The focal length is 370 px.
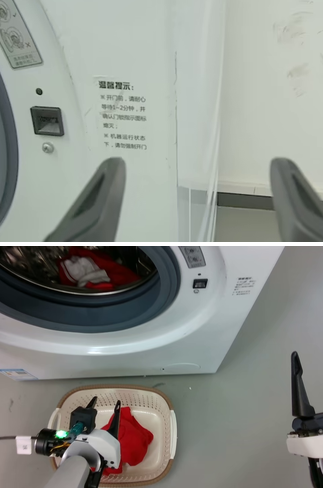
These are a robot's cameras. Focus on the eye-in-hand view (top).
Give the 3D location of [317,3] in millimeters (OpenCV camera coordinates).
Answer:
(320, -241, 749)

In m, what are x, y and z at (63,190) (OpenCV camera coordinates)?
(-0.078, 0.056, 0.303)

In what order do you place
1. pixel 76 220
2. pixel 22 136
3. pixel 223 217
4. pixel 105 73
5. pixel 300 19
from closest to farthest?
pixel 76 220 < pixel 105 73 < pixel 22 136 < pixel 300 19 < pixel 223 217

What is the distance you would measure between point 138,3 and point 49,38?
7.5 centimetres

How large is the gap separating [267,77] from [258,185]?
0.282m

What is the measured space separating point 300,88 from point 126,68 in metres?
0.677

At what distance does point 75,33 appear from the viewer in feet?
0.745

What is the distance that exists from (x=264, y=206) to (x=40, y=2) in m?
0.849

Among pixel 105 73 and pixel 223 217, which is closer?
pixel 105 73

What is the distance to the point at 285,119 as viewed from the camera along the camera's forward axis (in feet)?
2.790

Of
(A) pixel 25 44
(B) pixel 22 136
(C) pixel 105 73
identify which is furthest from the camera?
(B) pixel 22 136

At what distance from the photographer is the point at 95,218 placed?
0.283 feet

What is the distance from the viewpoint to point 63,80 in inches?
10.36

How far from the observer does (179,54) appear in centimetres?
22.8

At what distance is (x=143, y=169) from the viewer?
255mm

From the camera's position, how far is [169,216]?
0.876 feet

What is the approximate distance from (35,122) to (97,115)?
0.200 feet

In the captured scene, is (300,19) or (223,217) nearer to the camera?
(300,19)

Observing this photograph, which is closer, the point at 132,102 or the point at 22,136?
the point at 132,102

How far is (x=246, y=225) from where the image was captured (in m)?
0.899

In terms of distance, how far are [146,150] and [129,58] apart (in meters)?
0.062

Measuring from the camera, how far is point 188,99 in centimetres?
25.4

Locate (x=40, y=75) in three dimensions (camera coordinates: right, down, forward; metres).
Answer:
(-0.084, -0.031, 0.267)
